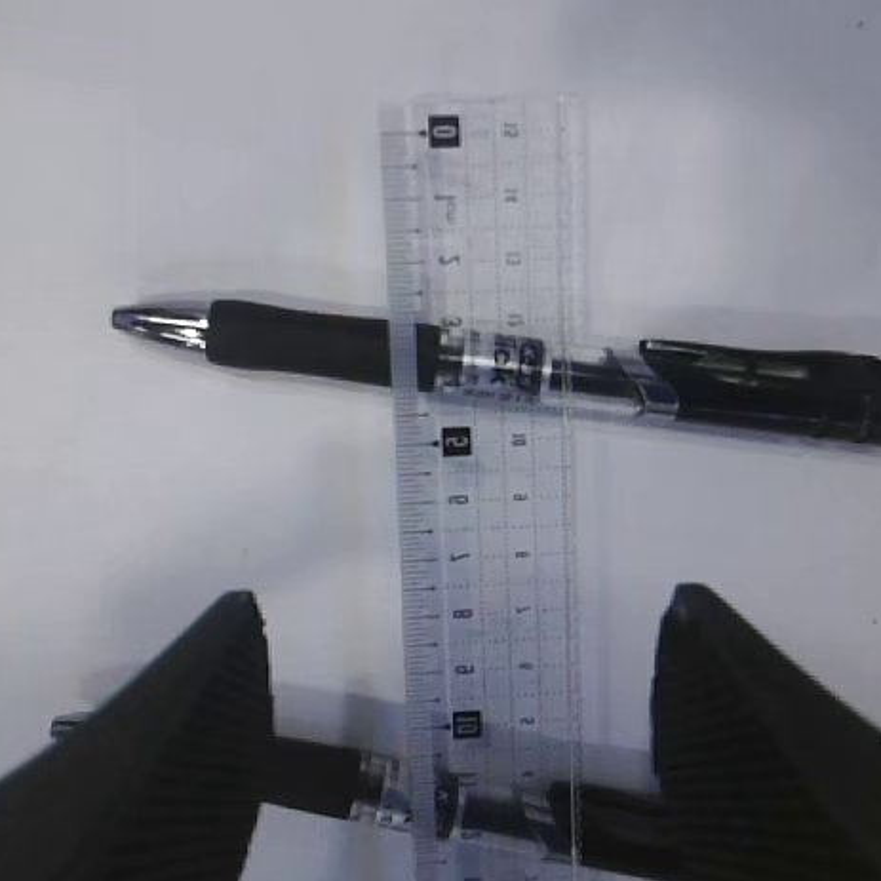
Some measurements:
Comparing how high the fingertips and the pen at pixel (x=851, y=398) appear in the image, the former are lower.
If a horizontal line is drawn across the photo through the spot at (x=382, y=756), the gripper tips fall above it.
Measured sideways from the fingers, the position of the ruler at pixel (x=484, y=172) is 0.006 meters right.
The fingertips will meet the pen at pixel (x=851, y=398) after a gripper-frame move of 0.070 meters right, 0.009 meters up and 0.049 meters forward.
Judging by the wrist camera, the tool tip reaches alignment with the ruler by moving up.
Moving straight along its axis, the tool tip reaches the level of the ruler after 0.058 meters.
